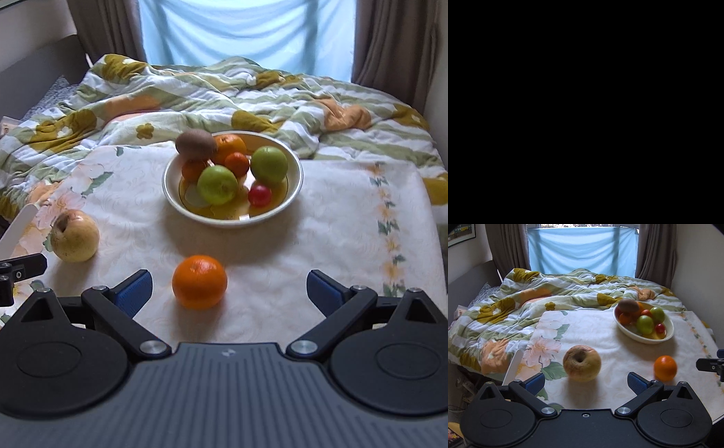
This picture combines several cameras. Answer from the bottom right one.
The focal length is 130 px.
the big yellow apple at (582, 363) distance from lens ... 21.7 centimetres
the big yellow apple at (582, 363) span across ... 6.8 centimetres
